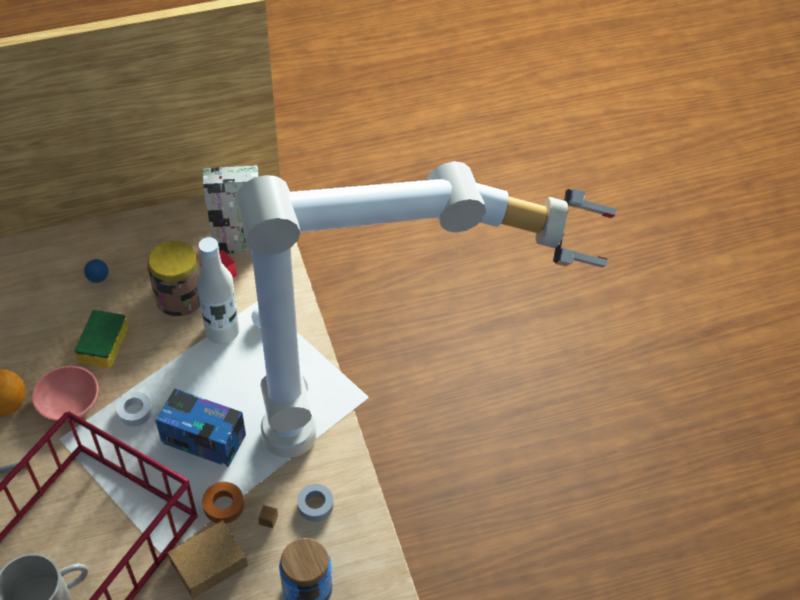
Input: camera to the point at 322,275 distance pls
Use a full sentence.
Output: Looking through the camera, the point at 322,275 is about 309 centimetres away.
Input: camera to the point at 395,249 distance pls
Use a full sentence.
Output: Looking through the camera, the point at 395,249 is about 315 centimetres away.
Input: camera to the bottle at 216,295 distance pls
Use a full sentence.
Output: Looking through the camera, the bottle at 216,295 is about 188 centimetres away.
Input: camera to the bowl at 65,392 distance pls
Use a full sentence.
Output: Looking through the camera, the bowl at 65,392 is about 191 centimetres away.
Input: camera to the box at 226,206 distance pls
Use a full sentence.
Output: Looking through the camera, the box at 226,206 is about 201 centimetres away.
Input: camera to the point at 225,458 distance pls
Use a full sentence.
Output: Looking through the camera, the point at 225,458 is about 182 centimetres away.
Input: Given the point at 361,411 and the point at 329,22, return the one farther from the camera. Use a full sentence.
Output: Measured from the camera, the farther of the point at 361,411 and the point at 329,22 is the point at 329,22.
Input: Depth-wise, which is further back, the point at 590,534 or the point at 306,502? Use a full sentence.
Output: Measured from the camera, the farther of the point at 590,534 and the point at 306,502 is the point at 590,534.
